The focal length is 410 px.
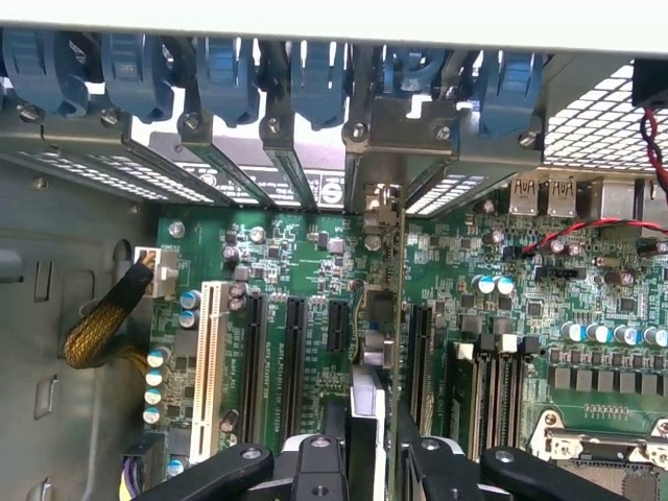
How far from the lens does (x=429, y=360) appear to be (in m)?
0.201

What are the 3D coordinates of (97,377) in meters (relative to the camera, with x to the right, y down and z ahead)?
(-0.103, 0.054, 0.179)

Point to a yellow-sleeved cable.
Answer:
(99,329)

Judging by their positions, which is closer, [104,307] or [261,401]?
[104,307]

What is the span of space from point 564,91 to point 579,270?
125 millimetres

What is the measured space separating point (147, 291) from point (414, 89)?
0.149m

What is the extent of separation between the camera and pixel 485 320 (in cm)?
20.5

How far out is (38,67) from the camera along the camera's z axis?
0.086 meters

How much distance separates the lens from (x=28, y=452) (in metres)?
0.142

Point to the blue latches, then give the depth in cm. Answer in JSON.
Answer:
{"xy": [231, 73], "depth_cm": 8.5}

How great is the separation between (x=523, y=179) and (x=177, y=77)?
156mm

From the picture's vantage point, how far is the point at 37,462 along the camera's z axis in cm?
14.6

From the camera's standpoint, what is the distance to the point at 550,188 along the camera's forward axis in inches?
7.50

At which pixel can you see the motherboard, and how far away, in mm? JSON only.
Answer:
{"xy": [293, 252], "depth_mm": 208}

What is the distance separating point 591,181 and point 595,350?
0.085 m

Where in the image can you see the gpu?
(381, 314)

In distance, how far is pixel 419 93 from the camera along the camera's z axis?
3.77 inches

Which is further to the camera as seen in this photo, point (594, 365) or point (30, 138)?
point (594, 365)

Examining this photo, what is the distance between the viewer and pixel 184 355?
20.5 centimetres

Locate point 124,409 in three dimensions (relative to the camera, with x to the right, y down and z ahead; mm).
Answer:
(-102, 75, 199)

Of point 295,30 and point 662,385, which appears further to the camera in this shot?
point 662,385
